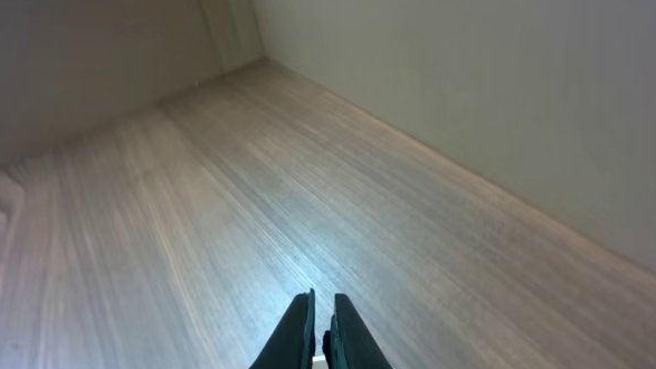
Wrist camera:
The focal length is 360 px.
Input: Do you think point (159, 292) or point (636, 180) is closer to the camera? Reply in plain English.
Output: Point (636, 180) is closer to the camera.
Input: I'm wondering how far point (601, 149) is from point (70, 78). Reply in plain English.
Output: Close to 83.5 centimeters.
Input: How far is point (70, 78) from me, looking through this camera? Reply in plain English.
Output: 67.7 centimeters from the camera.
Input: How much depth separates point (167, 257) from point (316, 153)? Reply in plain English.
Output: Point (316, 153) sits 10.3 centimeters further back.
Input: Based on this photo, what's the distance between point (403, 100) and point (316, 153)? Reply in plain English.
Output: That's roughly 14.9 centimeters.
